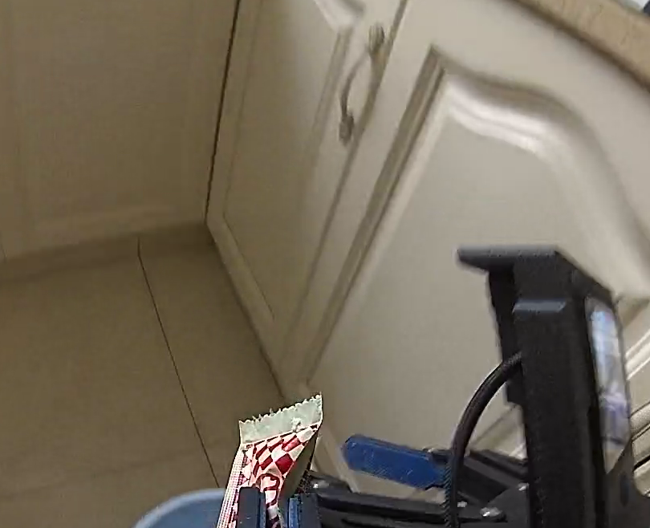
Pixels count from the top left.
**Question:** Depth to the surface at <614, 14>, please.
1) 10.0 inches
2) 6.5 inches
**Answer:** 1) 10.0 inches

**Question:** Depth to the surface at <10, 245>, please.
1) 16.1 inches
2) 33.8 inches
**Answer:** 2) 33.8 inches

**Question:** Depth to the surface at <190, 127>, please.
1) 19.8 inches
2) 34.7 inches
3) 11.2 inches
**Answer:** 2) 34.7 inches

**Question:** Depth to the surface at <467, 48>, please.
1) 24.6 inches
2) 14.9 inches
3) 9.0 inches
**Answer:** 2) 14.9 inches

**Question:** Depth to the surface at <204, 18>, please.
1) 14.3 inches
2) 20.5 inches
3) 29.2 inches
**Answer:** 3) 29.2 inches

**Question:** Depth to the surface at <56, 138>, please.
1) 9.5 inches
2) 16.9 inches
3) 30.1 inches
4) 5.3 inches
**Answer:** 3) 30.1 inches

